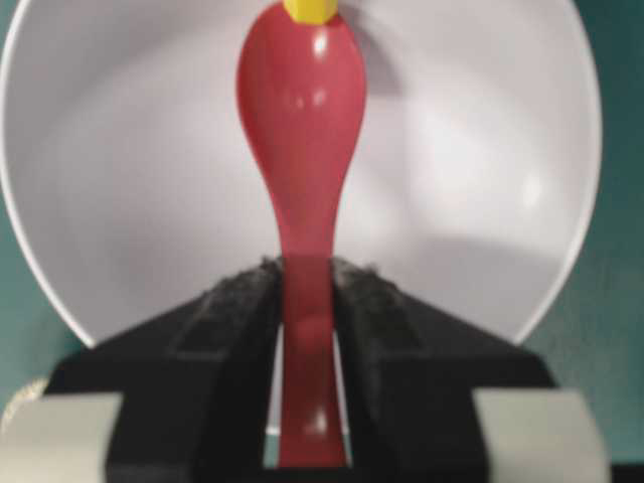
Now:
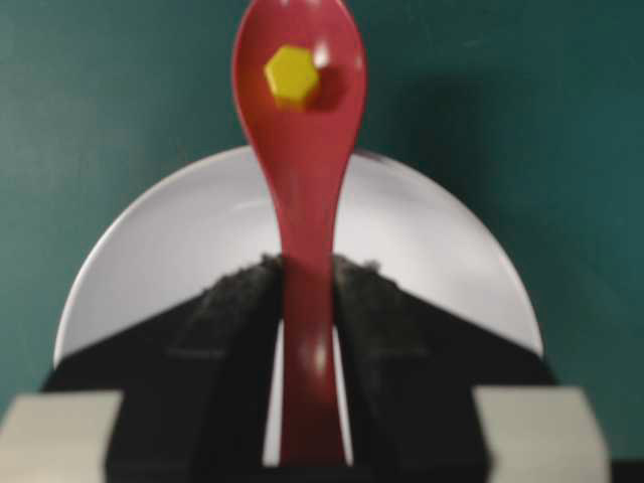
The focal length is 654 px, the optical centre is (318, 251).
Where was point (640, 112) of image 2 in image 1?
out of view
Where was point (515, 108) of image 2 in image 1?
out of view
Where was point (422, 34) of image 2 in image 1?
out of view
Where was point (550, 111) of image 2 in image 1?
out of view
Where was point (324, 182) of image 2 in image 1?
moved
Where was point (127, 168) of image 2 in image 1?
out of view
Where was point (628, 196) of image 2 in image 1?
out of view
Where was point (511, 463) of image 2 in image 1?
on the gripper
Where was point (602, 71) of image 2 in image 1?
out of view
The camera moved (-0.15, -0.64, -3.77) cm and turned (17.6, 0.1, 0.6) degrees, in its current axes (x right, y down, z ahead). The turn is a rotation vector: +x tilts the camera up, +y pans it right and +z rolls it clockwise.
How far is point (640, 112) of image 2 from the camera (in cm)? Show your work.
In image 1: out of view, so can't triangulate
Estimated depth ≈ 27.0 cm
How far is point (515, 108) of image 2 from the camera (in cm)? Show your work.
In image 1: out of view, so can't triangulate
Estimated depth ≈ 27.3 cm
